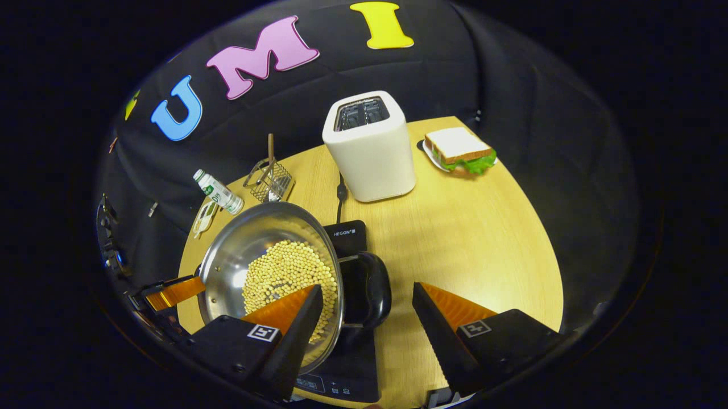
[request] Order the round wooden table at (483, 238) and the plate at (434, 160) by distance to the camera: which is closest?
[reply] round wooden table
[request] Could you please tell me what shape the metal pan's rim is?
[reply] Round
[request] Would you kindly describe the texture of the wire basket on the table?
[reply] It has an open mesh of criss-crossing wires.
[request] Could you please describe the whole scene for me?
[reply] A light wooden table holds a white toaster, a sandwich, a wire basket, a white and green container and a black cooktop. A shiny metal pan with many small, pale yellow round pieces is held up over the cooktop, and the gripper's jaws are in the foreground. Behind the table, colourful letters hang on a dark, draped background.
